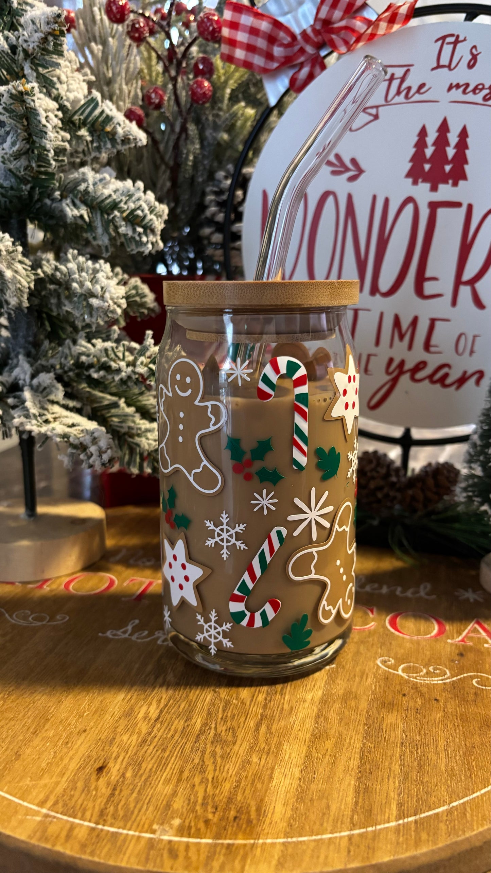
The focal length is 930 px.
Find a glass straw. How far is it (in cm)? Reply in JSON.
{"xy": [312, 165], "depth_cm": 35.7}
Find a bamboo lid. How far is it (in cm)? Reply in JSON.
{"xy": [261, 295], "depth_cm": 31.7}
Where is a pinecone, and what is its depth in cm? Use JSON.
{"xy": [218, 218], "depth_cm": 50.6}
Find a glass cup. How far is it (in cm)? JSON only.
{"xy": [258, 473], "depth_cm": 33.1}
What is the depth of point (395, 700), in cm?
34.6
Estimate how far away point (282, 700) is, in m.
0.345
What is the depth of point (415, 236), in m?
0.452
